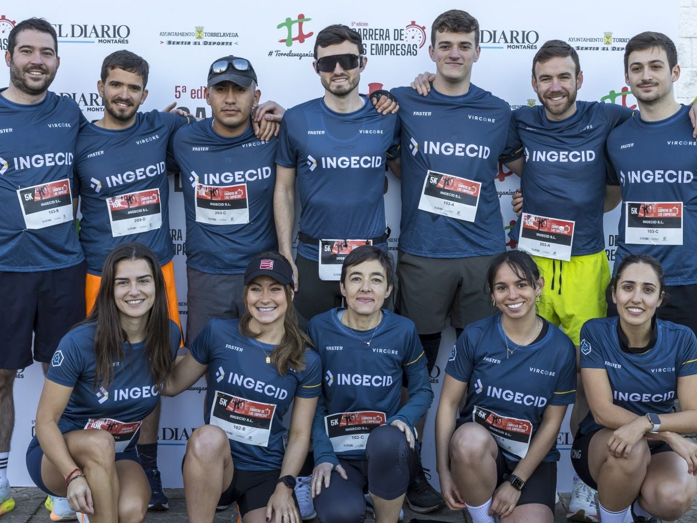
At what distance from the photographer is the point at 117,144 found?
4213mm

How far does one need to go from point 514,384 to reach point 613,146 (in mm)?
1160

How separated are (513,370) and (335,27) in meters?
1.64

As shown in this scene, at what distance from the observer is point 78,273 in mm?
4191

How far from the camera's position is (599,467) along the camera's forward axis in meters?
3.70

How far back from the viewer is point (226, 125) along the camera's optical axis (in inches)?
166

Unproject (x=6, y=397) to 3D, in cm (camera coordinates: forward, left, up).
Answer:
(426, 156, -62)

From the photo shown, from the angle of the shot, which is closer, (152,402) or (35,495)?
(152,402)

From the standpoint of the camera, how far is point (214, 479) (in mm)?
3389

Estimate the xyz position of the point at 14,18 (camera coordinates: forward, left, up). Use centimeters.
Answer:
(443, 157, 114)

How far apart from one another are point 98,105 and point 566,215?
7.45ft

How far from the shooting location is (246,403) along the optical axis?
12.0 feet

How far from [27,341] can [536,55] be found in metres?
2.60

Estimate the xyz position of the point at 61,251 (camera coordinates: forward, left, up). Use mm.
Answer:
(4168, 1274, 45)

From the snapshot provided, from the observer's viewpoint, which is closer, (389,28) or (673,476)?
(673,476)

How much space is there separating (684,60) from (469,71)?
171 inches

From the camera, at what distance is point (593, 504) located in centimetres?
413

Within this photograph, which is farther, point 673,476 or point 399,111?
point 399,111

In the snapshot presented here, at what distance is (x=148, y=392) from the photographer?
3615mm

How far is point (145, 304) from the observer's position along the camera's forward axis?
3.52 meters

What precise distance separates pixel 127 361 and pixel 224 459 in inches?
21.0
